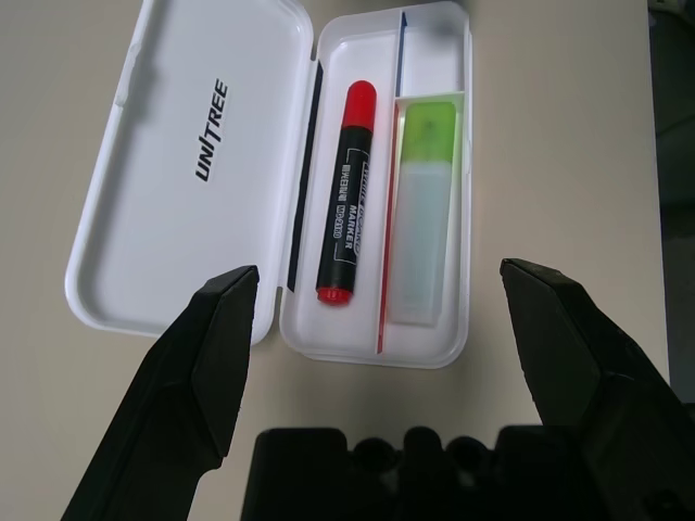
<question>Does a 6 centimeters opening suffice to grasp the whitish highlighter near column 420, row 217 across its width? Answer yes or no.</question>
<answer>yes</answer>
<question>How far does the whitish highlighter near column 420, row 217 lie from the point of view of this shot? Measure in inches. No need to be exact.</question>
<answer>The whitish highlighter near column 420, row 217 sits about 8 inches away.</answer>
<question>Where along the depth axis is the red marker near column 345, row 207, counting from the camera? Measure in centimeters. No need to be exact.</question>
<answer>21 centimeters, roughly.</answer>
